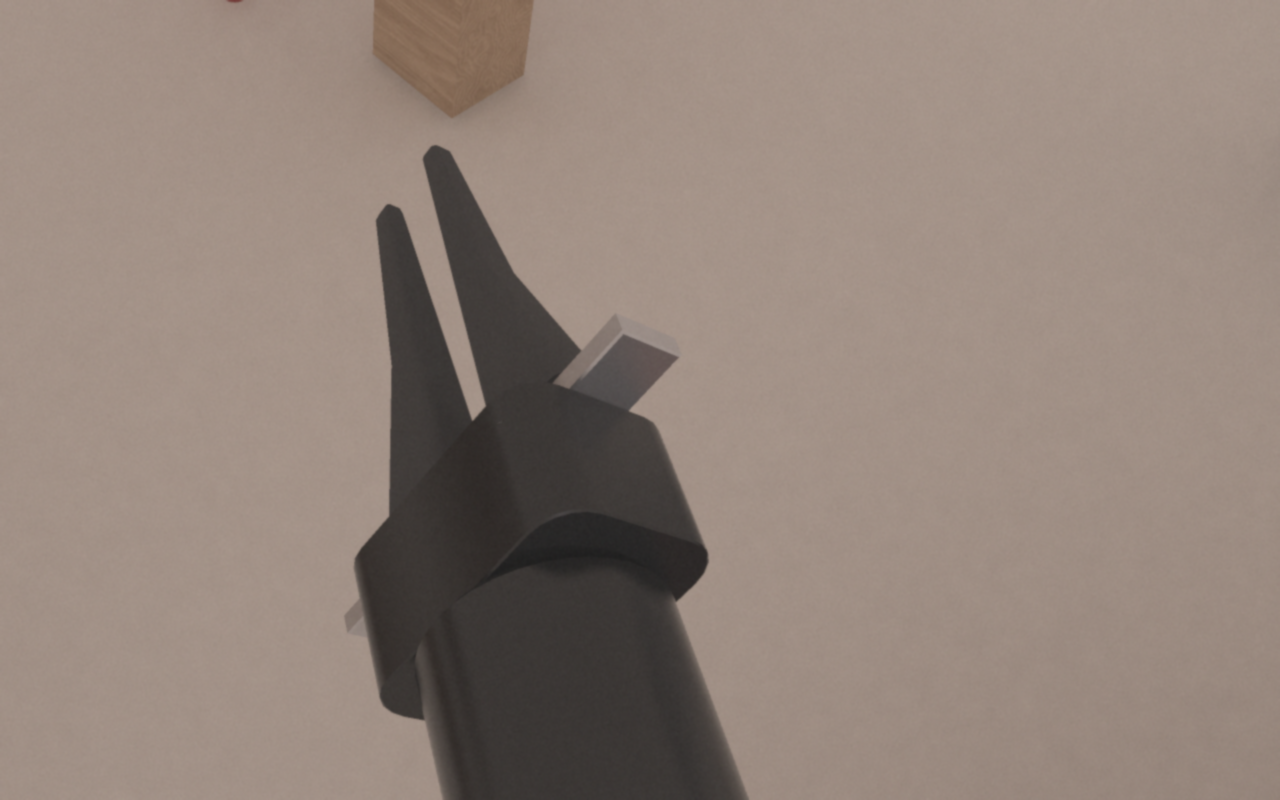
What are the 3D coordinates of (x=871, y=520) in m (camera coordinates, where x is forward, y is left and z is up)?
(1.438, -0.218, -0.114)

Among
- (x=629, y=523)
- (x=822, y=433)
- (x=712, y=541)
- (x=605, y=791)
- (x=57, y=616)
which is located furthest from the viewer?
(x=822, y=433)

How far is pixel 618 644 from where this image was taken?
0.273 meters

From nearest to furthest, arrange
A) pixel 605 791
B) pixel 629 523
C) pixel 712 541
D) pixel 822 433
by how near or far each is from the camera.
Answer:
pixel 605 791
pixel 629 523
pixel 712 541
pixel 822 433

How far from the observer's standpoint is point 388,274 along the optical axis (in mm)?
387

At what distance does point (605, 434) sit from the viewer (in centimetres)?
30.4

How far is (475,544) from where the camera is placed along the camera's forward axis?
292mm

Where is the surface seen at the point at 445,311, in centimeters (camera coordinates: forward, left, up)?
(149.8, 19.1, 8.7)

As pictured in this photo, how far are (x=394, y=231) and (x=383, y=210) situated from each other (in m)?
0.010

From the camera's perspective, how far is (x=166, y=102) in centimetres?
159.7

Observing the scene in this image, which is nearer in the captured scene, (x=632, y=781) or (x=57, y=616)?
(x=632, y=781)

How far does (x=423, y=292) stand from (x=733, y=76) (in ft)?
4.692

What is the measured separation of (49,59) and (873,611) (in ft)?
3.353

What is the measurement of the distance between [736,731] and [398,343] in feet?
3.208

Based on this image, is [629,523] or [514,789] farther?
[629,523]

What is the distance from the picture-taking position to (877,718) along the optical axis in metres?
1.321

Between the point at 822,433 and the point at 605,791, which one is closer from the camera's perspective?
the point at 605,791

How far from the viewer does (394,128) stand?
1.628m

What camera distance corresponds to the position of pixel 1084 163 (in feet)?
5.818

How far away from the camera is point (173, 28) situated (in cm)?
166.0

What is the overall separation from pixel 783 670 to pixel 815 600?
0.079m

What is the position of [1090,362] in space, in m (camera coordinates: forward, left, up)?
(1.597, -0.472, 0.039)

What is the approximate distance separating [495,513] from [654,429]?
45 mm
